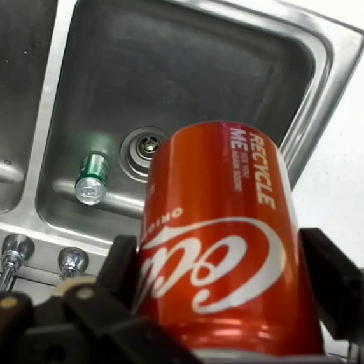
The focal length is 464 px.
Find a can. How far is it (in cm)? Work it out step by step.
Pixel: (217, 236)
Edge pixels: (140, 238), (299, 238)
Span in pixels = 299 - 140 = 159 px
Physical span ~ 5.1 cm
Distance = focal length * physical span / span in pixels = 464 * 5.1 / 159 = 14.9 cm
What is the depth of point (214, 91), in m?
0.819
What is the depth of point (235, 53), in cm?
78.2
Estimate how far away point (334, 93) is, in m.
0.683
